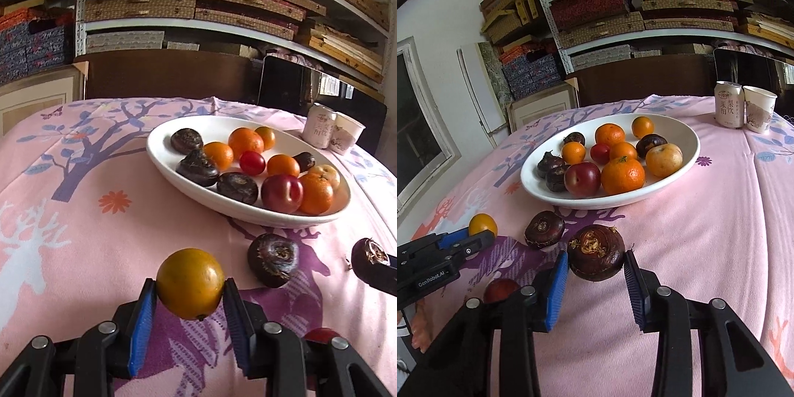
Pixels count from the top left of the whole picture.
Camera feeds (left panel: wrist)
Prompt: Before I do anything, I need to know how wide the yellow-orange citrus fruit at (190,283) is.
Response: I'd put it at 0.035 m.

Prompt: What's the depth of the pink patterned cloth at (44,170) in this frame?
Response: Somewhere near 0.241 m.

